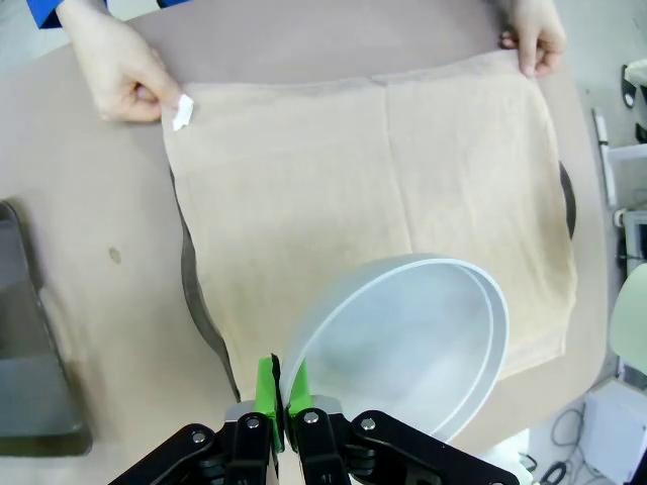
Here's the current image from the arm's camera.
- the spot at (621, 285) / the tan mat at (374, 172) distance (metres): 1.96
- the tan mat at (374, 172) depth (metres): 0.33
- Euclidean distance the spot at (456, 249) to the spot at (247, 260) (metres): 0.21
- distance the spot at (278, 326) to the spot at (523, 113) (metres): 0.35
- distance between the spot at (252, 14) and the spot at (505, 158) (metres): 0.31
